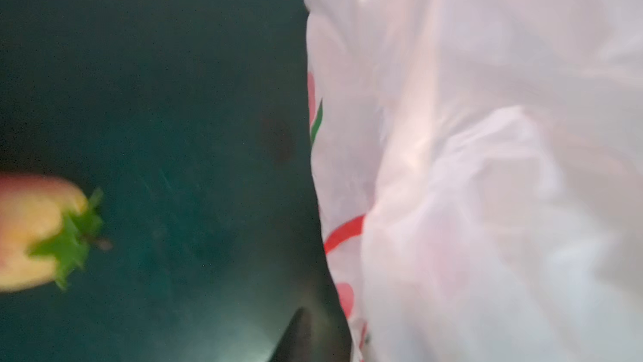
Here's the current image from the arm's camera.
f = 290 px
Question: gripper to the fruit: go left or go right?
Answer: left

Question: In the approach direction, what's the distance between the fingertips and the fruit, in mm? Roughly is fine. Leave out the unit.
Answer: 51

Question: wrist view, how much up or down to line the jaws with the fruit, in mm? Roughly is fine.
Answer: 3 up

